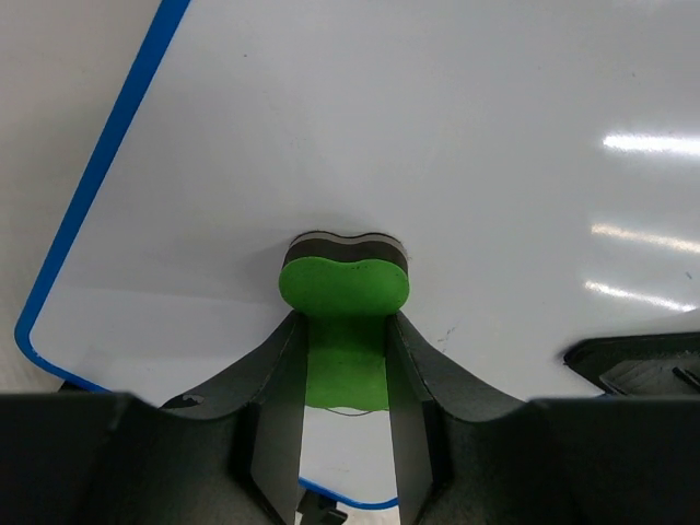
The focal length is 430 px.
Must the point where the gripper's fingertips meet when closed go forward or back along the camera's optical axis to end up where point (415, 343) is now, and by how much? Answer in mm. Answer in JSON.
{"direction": "back", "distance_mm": 40}

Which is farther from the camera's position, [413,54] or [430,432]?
[413,54]

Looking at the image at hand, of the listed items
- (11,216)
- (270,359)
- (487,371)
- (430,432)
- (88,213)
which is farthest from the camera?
(11,216)

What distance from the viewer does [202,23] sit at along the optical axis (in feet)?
0.36

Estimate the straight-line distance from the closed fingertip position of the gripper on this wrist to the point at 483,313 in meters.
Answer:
0.05

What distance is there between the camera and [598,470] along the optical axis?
0.101ft

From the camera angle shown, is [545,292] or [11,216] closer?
[545,292]

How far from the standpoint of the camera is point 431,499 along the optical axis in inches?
2.61

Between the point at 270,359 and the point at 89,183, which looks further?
the point at 89,183

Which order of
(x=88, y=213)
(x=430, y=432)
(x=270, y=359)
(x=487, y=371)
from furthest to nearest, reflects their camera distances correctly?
(x=487, y=371)
(x=88, y=213)
(x=270, y=359)
(x=430, y=432)

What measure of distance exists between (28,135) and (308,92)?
0.531 feet

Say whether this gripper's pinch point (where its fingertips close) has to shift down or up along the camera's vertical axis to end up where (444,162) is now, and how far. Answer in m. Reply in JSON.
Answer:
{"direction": "up", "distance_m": 0.048}

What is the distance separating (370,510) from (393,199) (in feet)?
0.72

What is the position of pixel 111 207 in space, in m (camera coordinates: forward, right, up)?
(0.142, -0.081, 0.021)

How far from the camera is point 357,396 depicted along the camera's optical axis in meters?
0.15

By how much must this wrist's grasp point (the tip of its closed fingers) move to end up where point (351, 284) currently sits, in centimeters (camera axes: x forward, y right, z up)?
(-2.1, 0.1, 1.2)

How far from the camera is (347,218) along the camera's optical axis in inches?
5.34

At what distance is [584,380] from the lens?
0.17 metres

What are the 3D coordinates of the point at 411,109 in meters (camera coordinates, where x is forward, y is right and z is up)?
(0.115, 0.016, 0.043)

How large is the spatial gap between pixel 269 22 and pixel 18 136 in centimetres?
15.9

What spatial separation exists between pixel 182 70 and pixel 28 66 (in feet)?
0.44

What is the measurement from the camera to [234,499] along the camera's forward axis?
0.06 m

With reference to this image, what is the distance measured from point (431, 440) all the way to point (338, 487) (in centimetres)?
21.8

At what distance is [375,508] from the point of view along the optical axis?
25.9cm

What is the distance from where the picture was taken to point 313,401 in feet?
0.50

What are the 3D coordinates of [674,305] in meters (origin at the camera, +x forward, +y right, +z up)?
(0.151, 0.114, -0.013)

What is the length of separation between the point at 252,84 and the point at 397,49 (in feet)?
0.13
